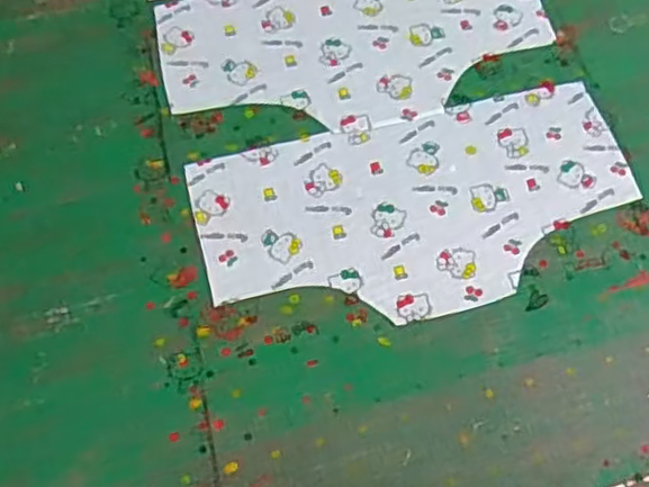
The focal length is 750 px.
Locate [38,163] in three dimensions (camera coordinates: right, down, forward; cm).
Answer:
(-21.7, -6.1, 59.9)

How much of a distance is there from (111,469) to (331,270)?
0.20 metres

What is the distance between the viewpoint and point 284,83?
0.63 m

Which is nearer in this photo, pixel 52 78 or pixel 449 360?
pixel 449 360

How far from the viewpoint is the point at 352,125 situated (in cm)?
60.5

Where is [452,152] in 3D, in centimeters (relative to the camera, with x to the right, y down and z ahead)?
(10.2, -7.1, 58.6)

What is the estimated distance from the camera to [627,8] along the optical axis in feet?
2.15

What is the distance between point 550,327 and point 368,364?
0.430ft

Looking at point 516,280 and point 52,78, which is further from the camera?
point 52,78

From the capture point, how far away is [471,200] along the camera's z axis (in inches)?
22.27

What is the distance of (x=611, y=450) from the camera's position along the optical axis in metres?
0.48

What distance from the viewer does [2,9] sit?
0.68 meters

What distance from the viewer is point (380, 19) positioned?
65.5cm

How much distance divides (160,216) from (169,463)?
18.3 centimetres

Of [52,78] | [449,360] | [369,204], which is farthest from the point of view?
[52,78]

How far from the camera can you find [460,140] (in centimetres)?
59.1

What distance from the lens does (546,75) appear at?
0.62 metres

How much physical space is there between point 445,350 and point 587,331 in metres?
0.10

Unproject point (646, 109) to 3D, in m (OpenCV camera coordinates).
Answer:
(0.265, -0.110, 0.602)

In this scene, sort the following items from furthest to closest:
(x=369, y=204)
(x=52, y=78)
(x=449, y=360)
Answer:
(x=52, y=78) > (x=369, y=204) > (x=449, y=360)

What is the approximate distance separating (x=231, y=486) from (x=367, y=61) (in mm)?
355

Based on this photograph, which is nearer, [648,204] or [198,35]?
[648,204]

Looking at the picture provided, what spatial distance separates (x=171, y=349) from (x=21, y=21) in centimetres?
33.4
